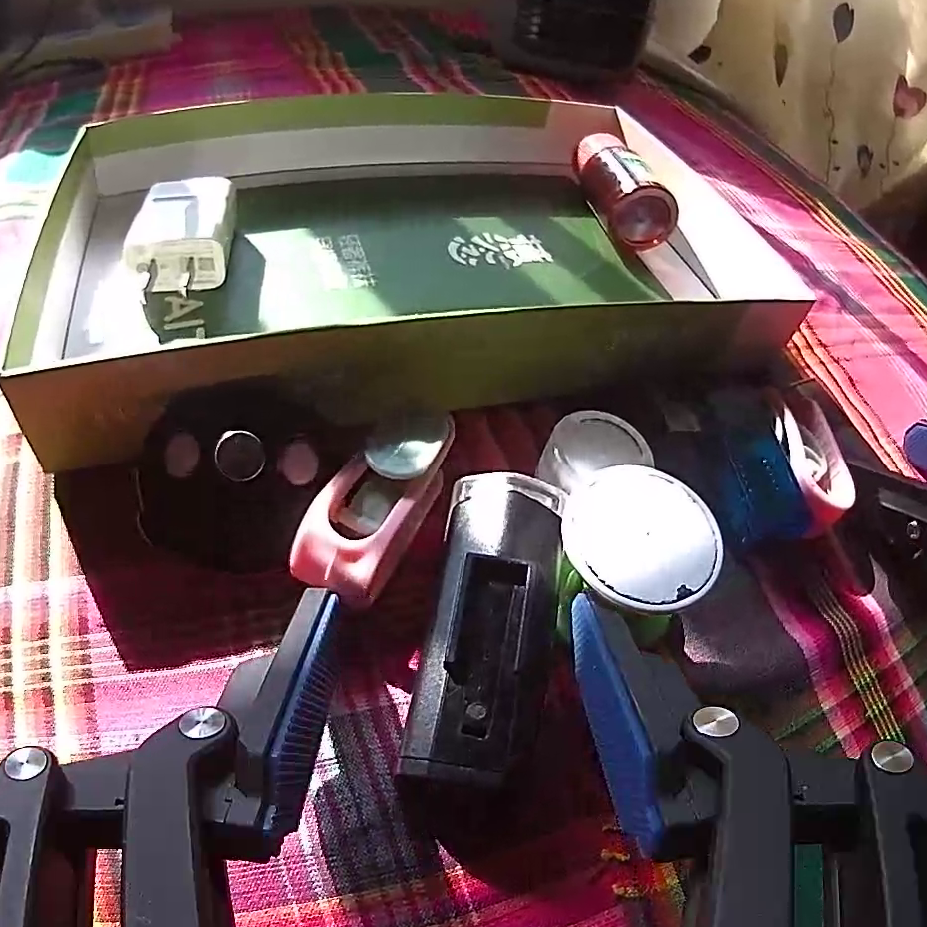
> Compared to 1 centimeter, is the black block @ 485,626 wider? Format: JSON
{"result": true}
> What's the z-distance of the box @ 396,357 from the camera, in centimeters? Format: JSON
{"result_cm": 14.1}
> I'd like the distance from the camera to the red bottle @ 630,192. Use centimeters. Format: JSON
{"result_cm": 21.2}
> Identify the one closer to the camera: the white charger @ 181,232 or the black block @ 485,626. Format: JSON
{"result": "black block"}
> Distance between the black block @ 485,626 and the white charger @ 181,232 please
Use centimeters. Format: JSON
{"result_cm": 14.4}
